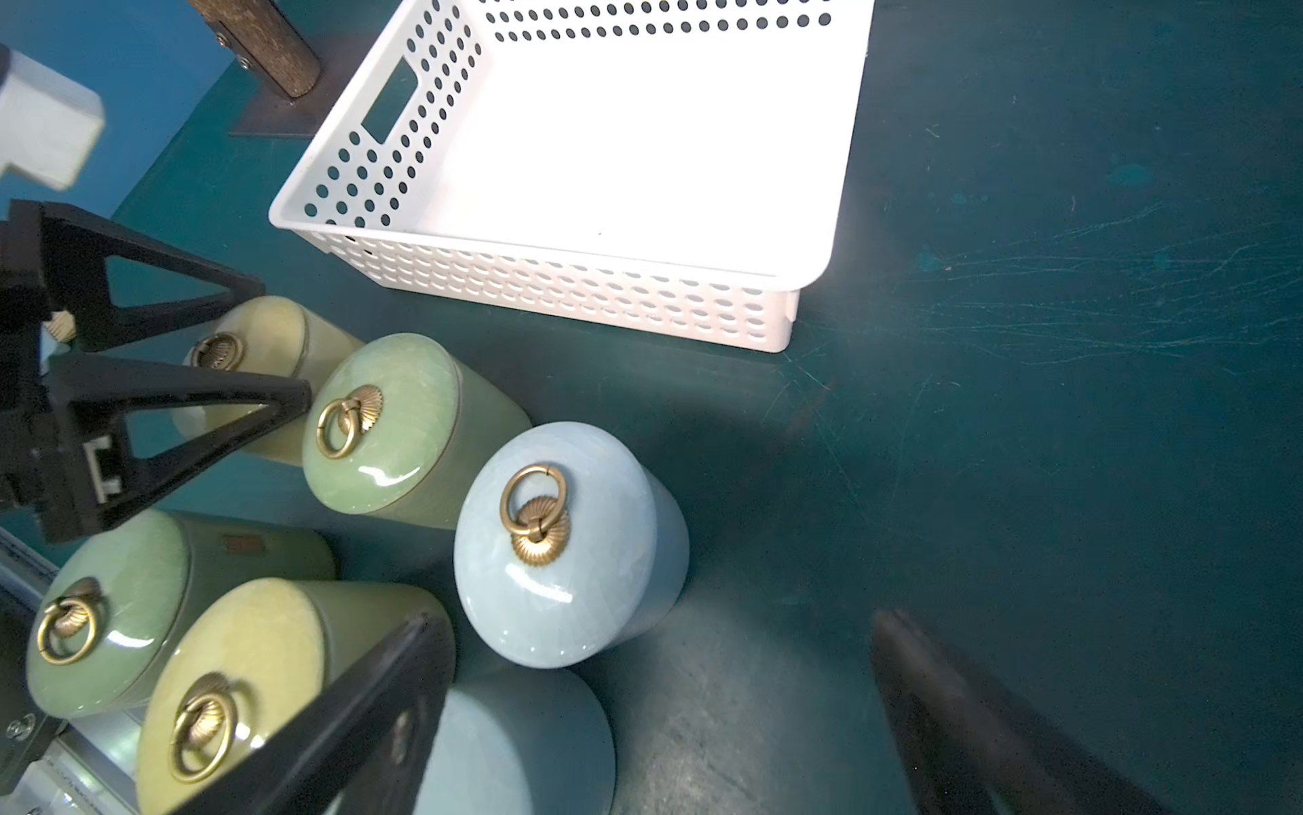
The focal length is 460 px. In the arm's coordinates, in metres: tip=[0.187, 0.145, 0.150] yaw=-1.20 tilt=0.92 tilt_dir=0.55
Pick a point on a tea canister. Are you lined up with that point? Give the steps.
Tea canister: at (572, 530)
Where the gripper would land, going straight down: (720, 631)
Error right in the picture ≈ -0.042 m
Error up in the picture ≈ 0.032 m
Picture right, in the arm's axes = (cos(yaw), sin(yaw)) = (cos(-1.20), sin(-1.20)) = (0.362, -0.932)
Picture up, in the arm's axes = (-sin(yaw), cos(yaw)) = (0.932, 0.362)
Move = error right · picture right + error up · picture up = -0.042 · (0.362, -0.932) + 0.032 · (0.932, 0.362) = (0.015, 0.051) m
Goal = tip + move = (0.187, 0.145) + (0.015, 0.051) = (0.202, 0.196) m
Distance to move = √(0.015² + 0.051²) = 0.053 m
Lined up (within 0.02 m)? 0.053 ≥ 0.02, so no
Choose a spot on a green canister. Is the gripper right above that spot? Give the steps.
Green canister: at (142, 578)
Where the gripper would land, going straight down: (720, 631)
Error right in the picture ≈ -0.243 m
Error up in the picture ≈ 0.017 m
Picture right, in the arm's axes = (cos(yaw), sin(yaw)) = (cos(-1.20), sin(-1.20)) = (0.362, -0.932)
Picture up, in the arm's axes = (-sin(yaw), cos(yaw)) = (0.932, 0.362)
Move = error right · picture right + error up · picture up = -0.243 · (0.362, -0.932) + 0.017 · (0.932, 0.362) = (-0.072, 0.233) m
Goal = tip + move = (0.187, 0.145) + (-0.072, 0.233) = (0.115, 0.378) m
Distance to move = √((-0.072)² + 0.233²) = 0.244 m
Lined up (within 0.02 m)? 0.244 ≥ 0.02, so no
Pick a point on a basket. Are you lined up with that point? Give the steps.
Basket: at (577, 159)
Where the gripper would land, going straight down: (720, 631)
Error right in the picture ≈ -0.094 m
Error up in the picture ≈ 0.309 m
Picture right, in the arm's axes = (cos(yaw), sin(yaw)) = (cos(-1.20), sin(-1.20)) = (0.362, -0.932)
Picture up, in the arm's axes = (-sin(yaw), cos(yaw)) = (0.932, 0.362)
Move = error right · picture right + error up · picture up = -0.094 · (0.362, -0.932) + 0.309 · (0.932, 0.362) = (0.254, 0.199) m
Goal = tip + move = (0.187, 0.145) + (0.254, 0.199) = (0.441, 0.344) m
Distance to move = √(0.254² + 0.199²) = 0.323 m
Lined up (within 0.02 m)? 0.323 ≥ 0.02, so no
